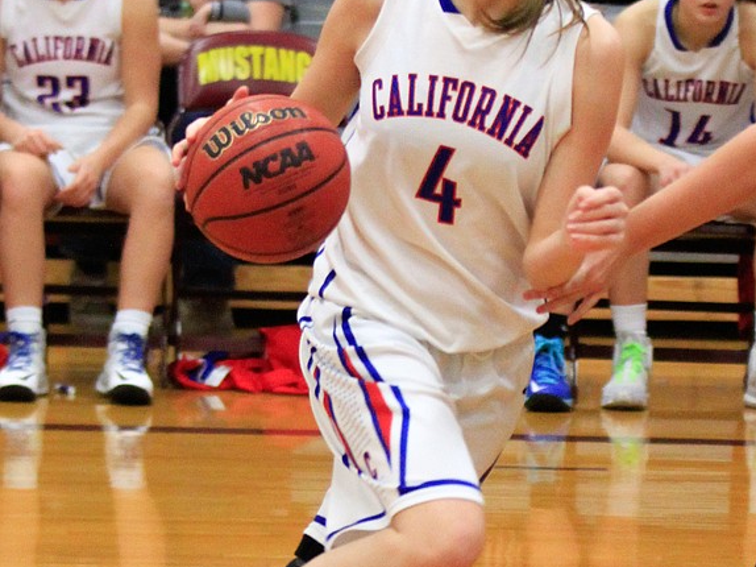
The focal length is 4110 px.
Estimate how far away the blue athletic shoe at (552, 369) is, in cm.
1222.7
